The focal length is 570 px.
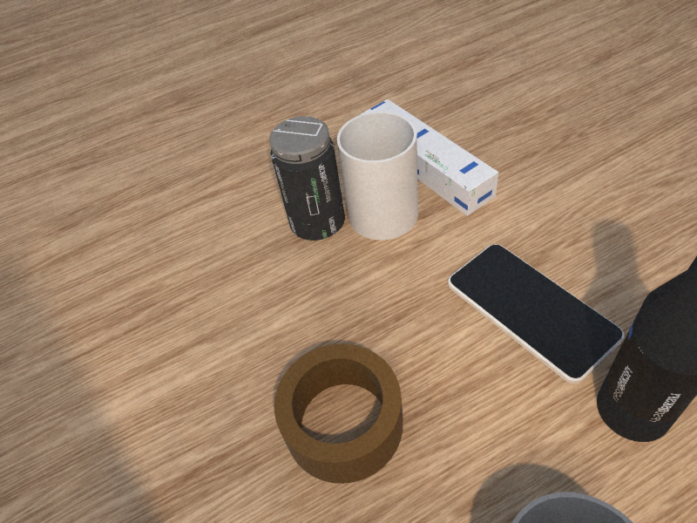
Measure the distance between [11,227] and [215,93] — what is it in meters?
0.339

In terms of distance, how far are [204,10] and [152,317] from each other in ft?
2.214

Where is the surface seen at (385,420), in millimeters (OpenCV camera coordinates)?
(30, 127, 459)

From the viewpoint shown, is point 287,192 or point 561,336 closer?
point 561,336

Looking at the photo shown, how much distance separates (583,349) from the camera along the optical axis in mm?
524

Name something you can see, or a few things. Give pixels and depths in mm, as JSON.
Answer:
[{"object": "jar", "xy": [307, 177], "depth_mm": 575}, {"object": "box", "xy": [448, 166], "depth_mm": 652}, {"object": "phone", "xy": [537, 313], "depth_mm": 554}]

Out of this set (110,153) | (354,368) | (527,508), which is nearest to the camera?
(527,508)

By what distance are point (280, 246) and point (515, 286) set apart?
261 mm

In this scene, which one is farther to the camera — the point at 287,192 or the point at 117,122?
the point at 117,122

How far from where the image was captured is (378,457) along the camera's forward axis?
1.515 ft

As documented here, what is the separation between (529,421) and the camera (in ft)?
1.626

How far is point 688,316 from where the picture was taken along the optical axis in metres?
0.359

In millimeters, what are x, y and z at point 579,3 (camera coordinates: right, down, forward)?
(371, -414, 920)

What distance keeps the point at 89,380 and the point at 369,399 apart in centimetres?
28.0

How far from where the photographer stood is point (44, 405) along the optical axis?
1.825 feet

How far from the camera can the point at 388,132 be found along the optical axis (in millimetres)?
624

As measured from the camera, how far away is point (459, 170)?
2.119 ft

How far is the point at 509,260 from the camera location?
59.8cm
